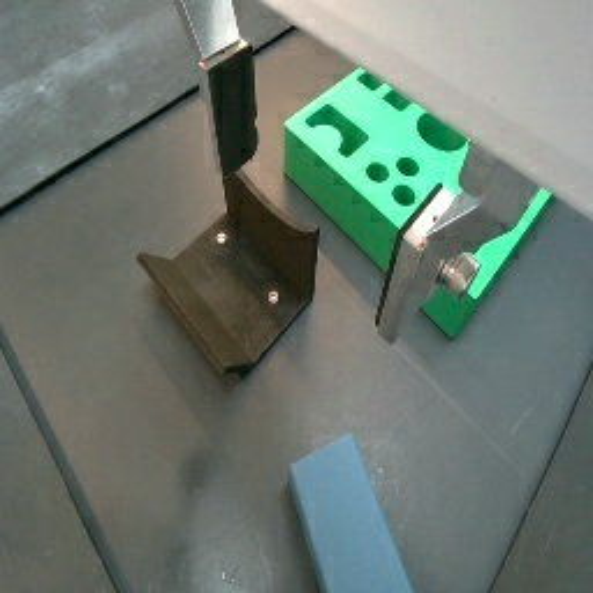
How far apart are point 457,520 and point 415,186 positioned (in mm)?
216

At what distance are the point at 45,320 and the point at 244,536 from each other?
235mm

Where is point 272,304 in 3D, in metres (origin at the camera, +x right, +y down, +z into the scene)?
(-0.016, 0.006, 0.333)

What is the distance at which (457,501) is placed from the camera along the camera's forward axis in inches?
10.50

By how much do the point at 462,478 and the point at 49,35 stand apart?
1.744 ft

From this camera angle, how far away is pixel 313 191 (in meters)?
0.390

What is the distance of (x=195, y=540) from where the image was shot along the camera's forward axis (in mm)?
254

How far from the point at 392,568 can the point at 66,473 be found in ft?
0.790

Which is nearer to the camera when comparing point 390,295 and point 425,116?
point 390,295

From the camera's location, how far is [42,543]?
22.8cm

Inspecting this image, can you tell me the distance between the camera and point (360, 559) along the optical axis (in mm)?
223

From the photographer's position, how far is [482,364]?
12.44 inches

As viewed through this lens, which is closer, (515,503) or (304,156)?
(515,503)

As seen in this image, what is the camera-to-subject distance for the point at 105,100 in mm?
429

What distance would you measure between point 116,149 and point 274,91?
211 mm

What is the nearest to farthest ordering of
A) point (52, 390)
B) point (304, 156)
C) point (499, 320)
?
point (52, 390) < point (499, 320) < point (304, 156)

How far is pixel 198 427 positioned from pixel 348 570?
5.45 inches

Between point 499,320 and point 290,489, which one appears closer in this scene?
point 290,489

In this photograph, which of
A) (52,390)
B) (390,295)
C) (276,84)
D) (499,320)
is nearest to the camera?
(390,295)

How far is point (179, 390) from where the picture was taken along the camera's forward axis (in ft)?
0.995

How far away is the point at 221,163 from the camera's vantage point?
170 millimetres

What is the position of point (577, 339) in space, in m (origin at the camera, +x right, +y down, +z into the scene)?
(0.264, 0.030, 0.328)

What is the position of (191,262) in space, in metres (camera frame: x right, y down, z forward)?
(-0.096, -0.025, 0.353)
